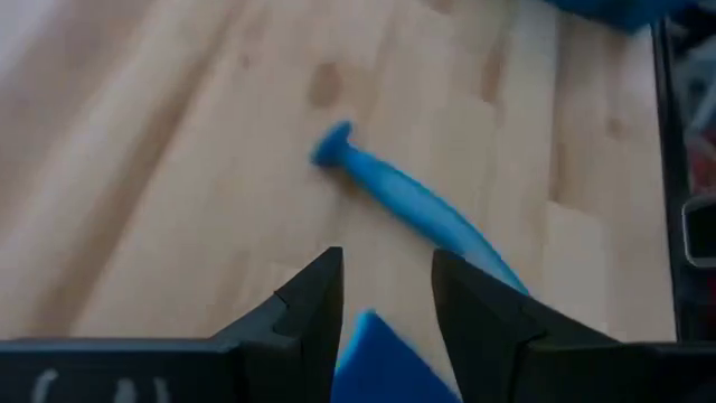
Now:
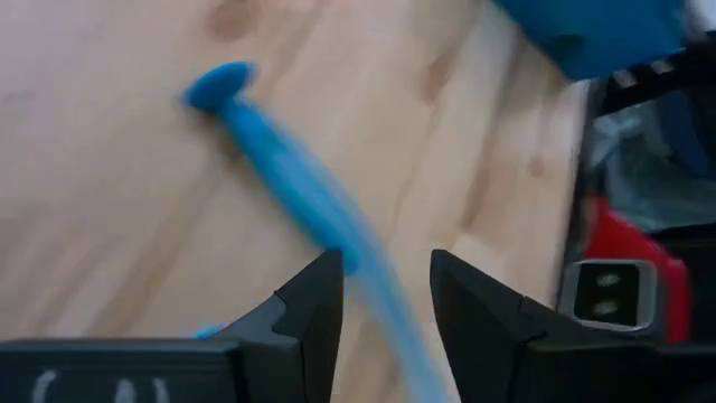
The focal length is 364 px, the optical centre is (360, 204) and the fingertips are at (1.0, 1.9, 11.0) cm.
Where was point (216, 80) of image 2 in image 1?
[328, 139]
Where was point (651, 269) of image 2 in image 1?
out of view
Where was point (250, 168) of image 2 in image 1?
[366, 195]
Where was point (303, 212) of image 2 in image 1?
[411, 217]
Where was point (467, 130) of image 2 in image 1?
[532, 114]
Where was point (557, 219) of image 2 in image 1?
[656, 172]
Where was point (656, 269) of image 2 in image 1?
out of view
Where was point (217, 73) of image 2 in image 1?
[328, 134]
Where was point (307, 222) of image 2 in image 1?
[415, 224]
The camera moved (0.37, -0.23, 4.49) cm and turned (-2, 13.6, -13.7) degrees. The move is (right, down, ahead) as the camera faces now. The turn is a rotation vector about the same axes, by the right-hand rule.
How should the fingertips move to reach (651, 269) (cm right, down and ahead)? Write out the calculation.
Match in image 1: out of view, so can't triangulate
Depth ≈ 21.1 cm
Right of the camera ≈ 17.2 cm
Down from the camera ≈ 3.8 cm
From the fingertips = (right, down, depth) - fingertips = (17.2, 3.8, 21.1) - (1.0, 1.9, 11.0) = (16.2, 1.9, 10.1) cm
Between the fingers? no
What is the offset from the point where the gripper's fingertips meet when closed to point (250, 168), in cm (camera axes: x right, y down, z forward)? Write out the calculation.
Match in image 1: (366, 195)
Lens distortion: small
Corrected for the turn = (366, 195) rotated by (2, -13.6, 13.7) degrees = (283, 173)
Disparity in x = 283 - 250 = 33 px
Pixels from centre = 283 - 360 = -77 px
Depth = (focal length × move right - pixels from centre × move ahead) / disparity = (364 × 0.37 - (-77) × 4.49) / 33 = (134.68 - (-345.73)) / 33 = 480.41 / 33 = 14.6 cm
Right of the camera = (x - centre x) × depth / focal length = (250 - 360) × 14.6 / 364 = -4.4 cm
Down from the camera = (y - centre y) × depth / focal length = (168 - 204) × 14.6 / 364 = -1.4 cm
From the fingertips = (right, down, depth) - fingertips = (-4.4, -1.4, 14.6) - (1.0, 1.9, 11.0) = (-5.4, -3.3, 3.6) cm
Between the fingers? no
